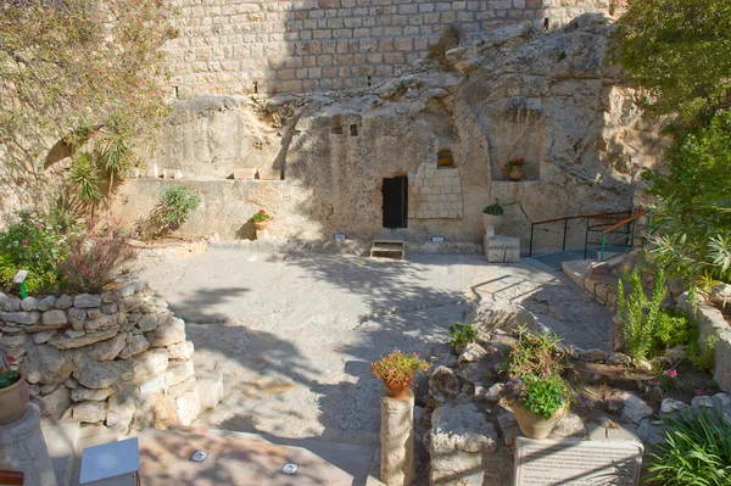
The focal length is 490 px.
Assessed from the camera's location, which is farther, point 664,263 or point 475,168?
point 475,168

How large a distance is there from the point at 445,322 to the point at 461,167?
17.0ft

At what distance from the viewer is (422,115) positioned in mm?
11883

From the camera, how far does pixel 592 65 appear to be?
10867 mm

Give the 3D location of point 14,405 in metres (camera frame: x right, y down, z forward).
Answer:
(-2.67, 1.23, 3.68)

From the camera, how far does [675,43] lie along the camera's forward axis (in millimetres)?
7625

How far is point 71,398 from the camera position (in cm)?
489

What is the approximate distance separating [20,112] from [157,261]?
3959 mm

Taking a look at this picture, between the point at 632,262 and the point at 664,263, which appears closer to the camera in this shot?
the point at 664,263

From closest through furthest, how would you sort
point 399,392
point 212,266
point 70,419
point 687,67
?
point 399,392, point 70,419, point 687,67, point 212,266

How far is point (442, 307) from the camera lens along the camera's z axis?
8.25 metres

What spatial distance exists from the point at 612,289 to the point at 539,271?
2171 millimetres

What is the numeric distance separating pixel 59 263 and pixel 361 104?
339 inches

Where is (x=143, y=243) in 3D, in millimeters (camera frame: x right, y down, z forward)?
(-5550, 0, 12109)

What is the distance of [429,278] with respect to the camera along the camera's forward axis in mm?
9648

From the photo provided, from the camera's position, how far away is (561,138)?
1113 cm

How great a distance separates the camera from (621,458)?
3.55 metres

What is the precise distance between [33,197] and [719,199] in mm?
13577

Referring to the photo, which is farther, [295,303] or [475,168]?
[475,168]

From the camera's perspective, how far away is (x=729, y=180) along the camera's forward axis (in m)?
5.31

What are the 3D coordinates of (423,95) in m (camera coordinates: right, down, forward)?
(1.42, -3.62, 11.91)

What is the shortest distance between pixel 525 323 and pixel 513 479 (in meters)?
2.90

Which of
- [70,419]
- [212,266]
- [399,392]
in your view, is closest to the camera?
[399,392]
